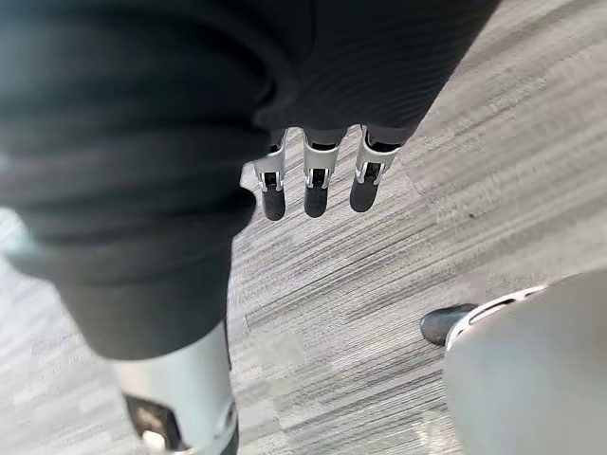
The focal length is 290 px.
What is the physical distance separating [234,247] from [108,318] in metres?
0.626

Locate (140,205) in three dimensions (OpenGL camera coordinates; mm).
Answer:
(-29, 6, -54)

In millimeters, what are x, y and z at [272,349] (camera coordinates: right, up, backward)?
(-50, -236, -611)

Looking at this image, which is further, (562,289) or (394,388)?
(394,388)

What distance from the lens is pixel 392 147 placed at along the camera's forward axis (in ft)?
0.404

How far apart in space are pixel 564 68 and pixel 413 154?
0.998 feet

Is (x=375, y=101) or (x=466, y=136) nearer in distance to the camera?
(x=375, y=101)

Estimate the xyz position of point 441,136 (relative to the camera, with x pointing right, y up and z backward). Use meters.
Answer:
(0.287, 0.202, -0.566)

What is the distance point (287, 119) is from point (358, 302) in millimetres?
532

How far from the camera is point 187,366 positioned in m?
0.071

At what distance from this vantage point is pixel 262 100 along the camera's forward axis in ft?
0.205

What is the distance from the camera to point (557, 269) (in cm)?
48.2

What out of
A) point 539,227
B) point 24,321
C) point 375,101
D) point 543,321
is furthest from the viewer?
point 24,321

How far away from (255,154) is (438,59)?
0.048 metres

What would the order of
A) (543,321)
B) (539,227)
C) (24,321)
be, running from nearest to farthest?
(543,321) → (539,227) → (24,321)

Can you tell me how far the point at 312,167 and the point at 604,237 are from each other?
59.1 cm

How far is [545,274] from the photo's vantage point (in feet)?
1.594

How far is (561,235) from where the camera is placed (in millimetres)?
487

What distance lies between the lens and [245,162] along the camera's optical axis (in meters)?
0.067

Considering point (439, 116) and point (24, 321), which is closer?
point (439, 116)

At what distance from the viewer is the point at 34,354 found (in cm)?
82.0

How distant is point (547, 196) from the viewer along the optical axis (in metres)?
0.500
